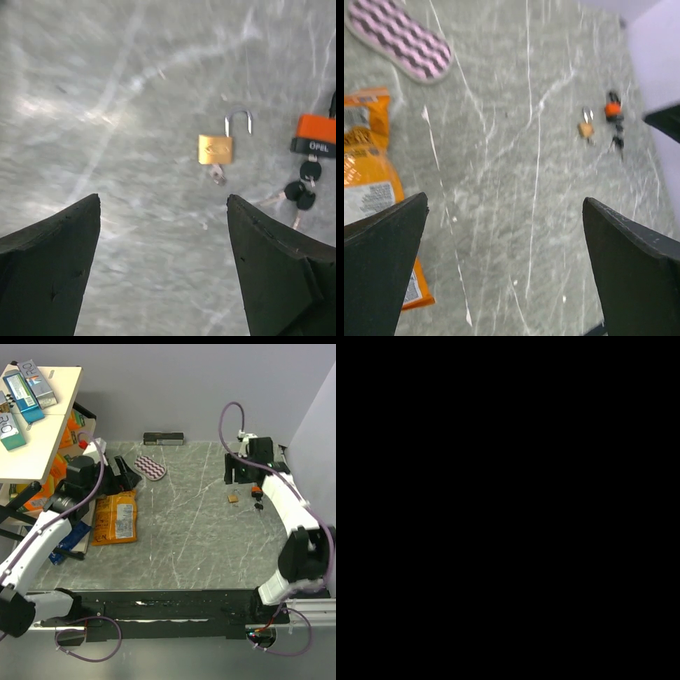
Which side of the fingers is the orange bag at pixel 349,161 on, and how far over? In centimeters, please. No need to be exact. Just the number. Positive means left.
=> 18
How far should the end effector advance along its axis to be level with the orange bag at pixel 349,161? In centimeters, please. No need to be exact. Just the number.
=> 12
